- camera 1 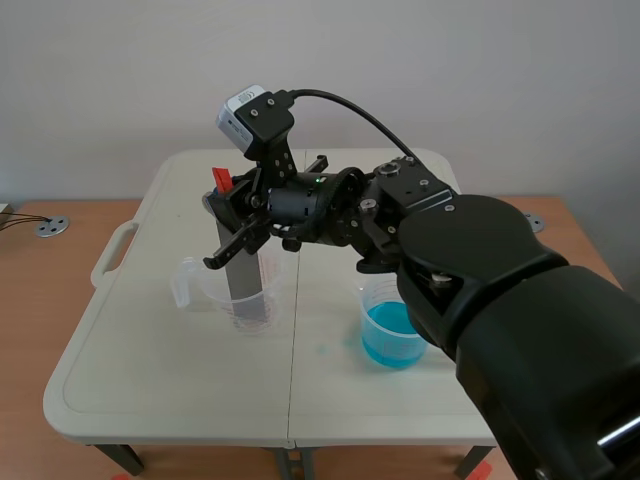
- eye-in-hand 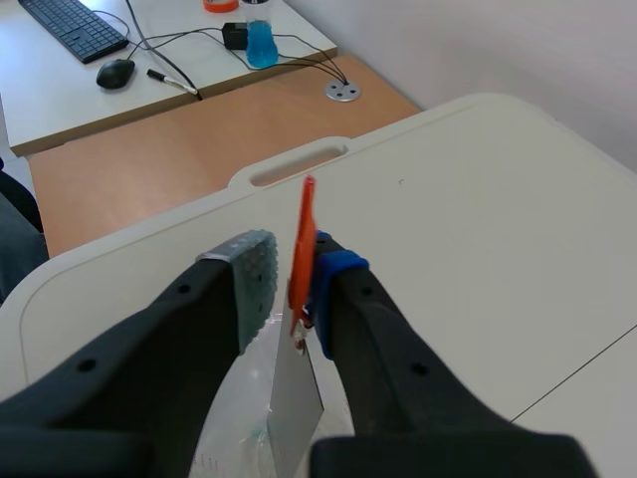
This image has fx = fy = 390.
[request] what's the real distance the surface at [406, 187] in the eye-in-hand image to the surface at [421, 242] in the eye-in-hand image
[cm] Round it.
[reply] 6
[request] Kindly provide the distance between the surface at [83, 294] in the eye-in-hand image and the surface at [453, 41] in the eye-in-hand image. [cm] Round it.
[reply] 66
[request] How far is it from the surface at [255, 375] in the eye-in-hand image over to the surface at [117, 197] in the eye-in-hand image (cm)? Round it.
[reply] 51
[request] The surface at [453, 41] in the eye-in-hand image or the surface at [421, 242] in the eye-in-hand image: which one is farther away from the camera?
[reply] surface at [453, 41] in the eye-in-hand image
